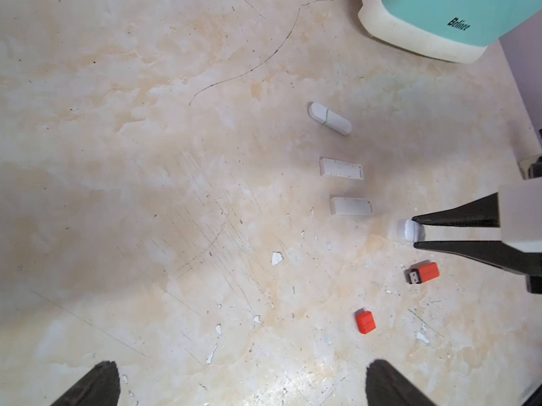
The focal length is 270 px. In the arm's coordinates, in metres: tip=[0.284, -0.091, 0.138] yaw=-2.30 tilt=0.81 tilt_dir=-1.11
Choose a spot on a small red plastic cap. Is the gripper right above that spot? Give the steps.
Small red plastic cap: at (364, 319)
Where the gripper would land: (179, 337)
Gap right in the picture ≈ 0.185 m
Gap up in the picture ≈ 0.009 m
Picture right, in the arm's axes = (cos(yaw), sin(yaw)) = (cos(-2.30), sin(-2.30)) = (-0.666, -0.746)
Picture up, in the arm's axes = (-sin(yaw), cos(yaw)) = (0.746, -0.666)
Move = gap right · picture right + gap up · picture up = 0.185 · (-0.666, -0.746) + 0.009 · (0.746, -0.666) = (-0.116, -0.144) m
Target = tip + move = (0.284, -0.091) + (-0.116, -0.144) = (0.168, -0.235) m
Length of the move = √((-0.116)² + (-0.144)²) = 0.185 m
Lined up (within 0.02 m)? 0.185 ≥ 0.02, so no
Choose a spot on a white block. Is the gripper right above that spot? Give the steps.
White block: at (331, 167)
Where the gripper would land: (179, 337)
Gap right in the picture ≈ 0.158 m
Gap up in the picture ≈ 0.160 m
Picture right, in the arm's axes = (cos(yaw), sin(yaw)) = (cos(-2.30), sin(-2.30)) = (-0.666, -0.746)
Picture up, in the arm's axes = (-sin(yaw), cos(yaw)) = (0.746, -0.666)
Move = gap right · picture right + gap up · picture up = 0.158 · (-0.666, -0.746) + 0.160 · (0.746, -0.666) = (0.014, -0.224) m
Target = tip + move = (0.284, -0.091) + (0.014, -0.224) = (0.298, -0.315) m
Length of the move = √(0.014² + (-0.224)²) = 0.224 m
Lined up (within 0.02 m)? 0.224 ≥ 0.02, so no
